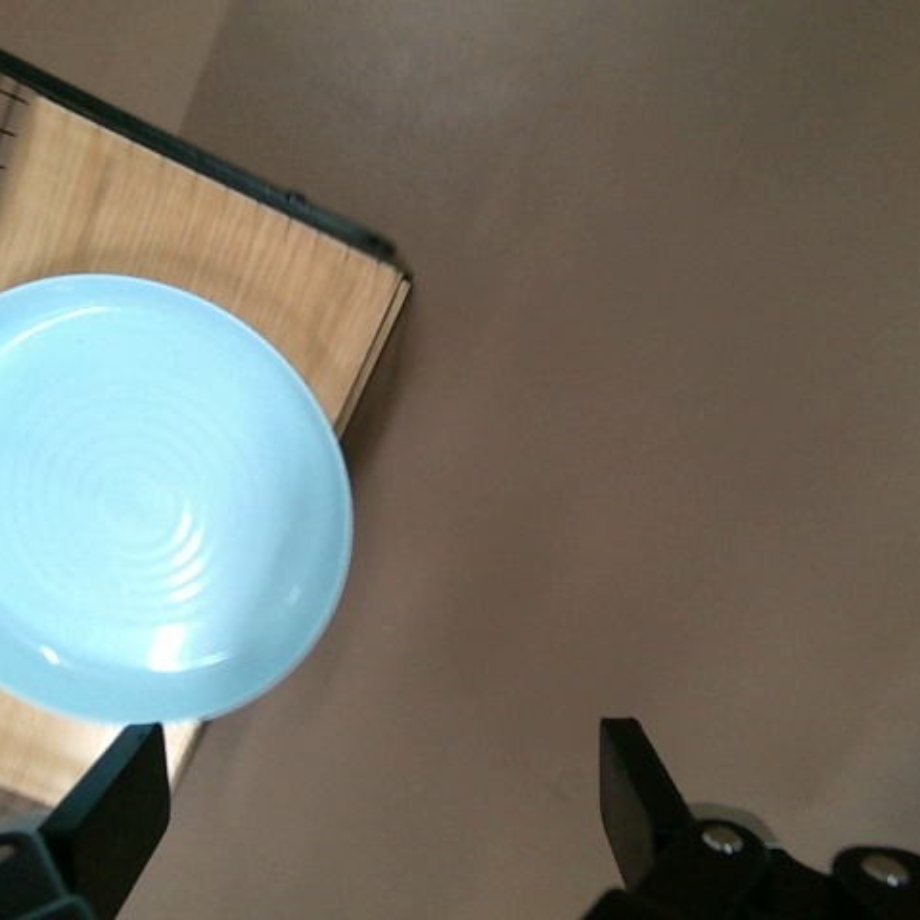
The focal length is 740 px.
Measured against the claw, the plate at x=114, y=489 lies left.
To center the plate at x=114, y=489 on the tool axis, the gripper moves 11 centimeters left and 3 centimeters up.
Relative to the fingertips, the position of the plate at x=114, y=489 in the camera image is higher.
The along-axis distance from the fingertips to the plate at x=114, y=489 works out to 13 centimeters.
